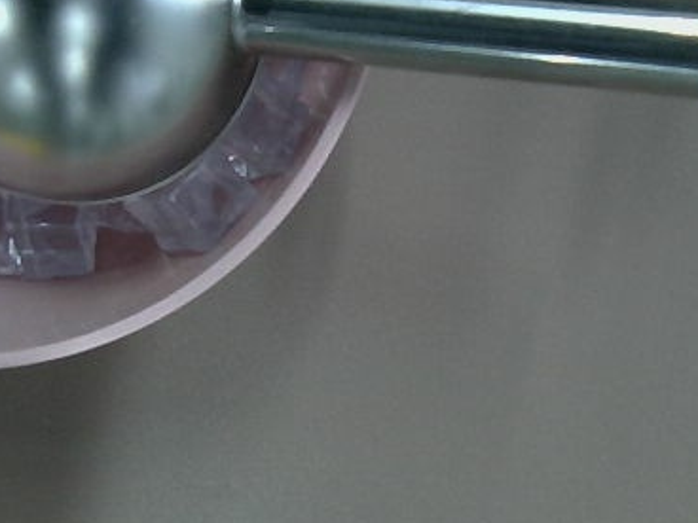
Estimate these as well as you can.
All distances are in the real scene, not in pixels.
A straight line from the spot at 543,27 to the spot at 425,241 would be 0.131 metres long.
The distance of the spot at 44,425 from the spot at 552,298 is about 0.179 metres.
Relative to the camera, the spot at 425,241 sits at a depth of 0.297 metres.
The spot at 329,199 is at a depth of 0.294 metres.
